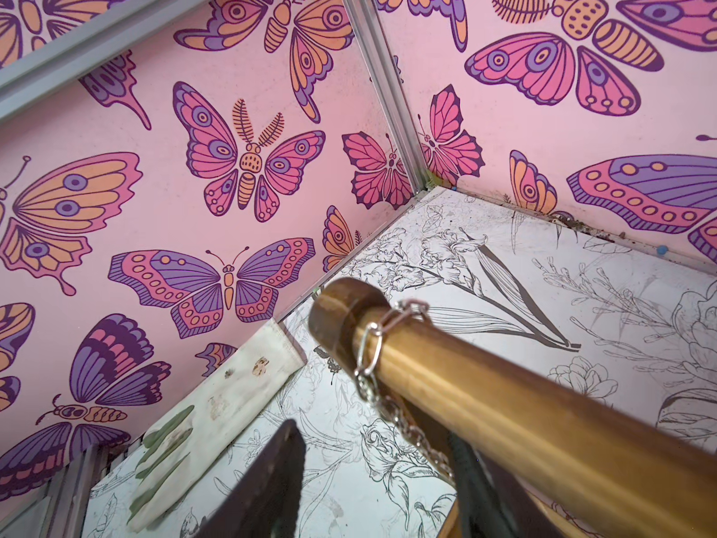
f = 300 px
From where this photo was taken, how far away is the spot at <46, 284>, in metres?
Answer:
0.416 m
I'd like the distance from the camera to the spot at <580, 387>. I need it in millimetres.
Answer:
258 mm
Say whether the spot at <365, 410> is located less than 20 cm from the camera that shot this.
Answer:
no
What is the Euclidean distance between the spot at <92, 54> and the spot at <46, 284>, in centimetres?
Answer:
27.3 cm
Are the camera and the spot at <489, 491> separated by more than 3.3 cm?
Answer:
yes
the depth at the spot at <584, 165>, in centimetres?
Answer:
33.5 cm
